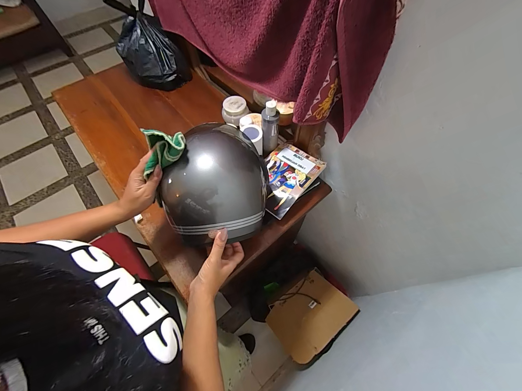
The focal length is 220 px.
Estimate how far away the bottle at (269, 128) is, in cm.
62.4
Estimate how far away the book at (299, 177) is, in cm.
62.4
